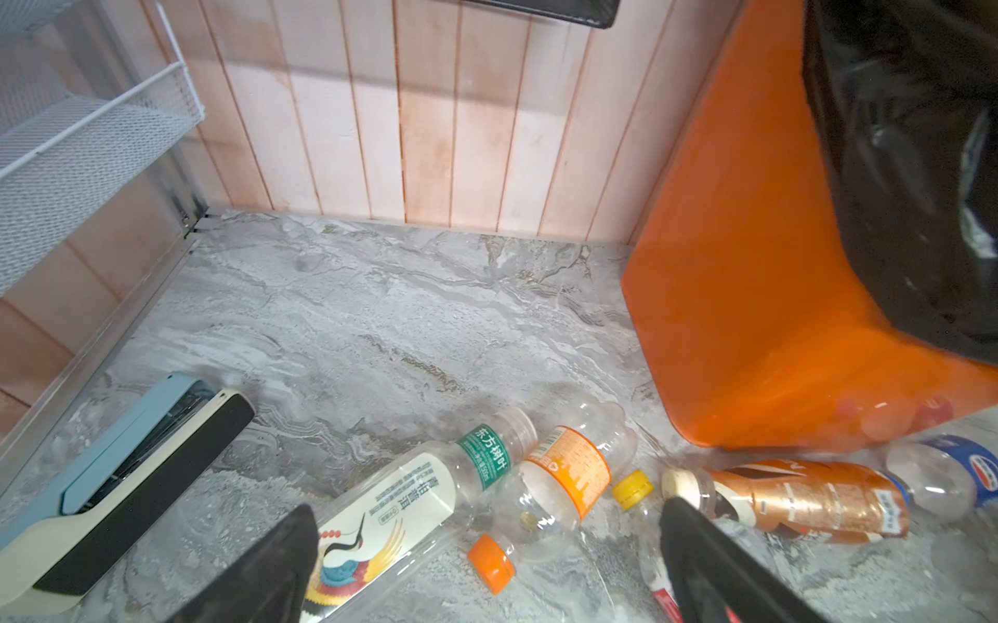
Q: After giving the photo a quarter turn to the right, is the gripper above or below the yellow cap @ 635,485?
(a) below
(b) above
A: (b) above
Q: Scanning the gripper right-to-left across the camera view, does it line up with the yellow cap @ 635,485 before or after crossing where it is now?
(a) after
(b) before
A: (b) before
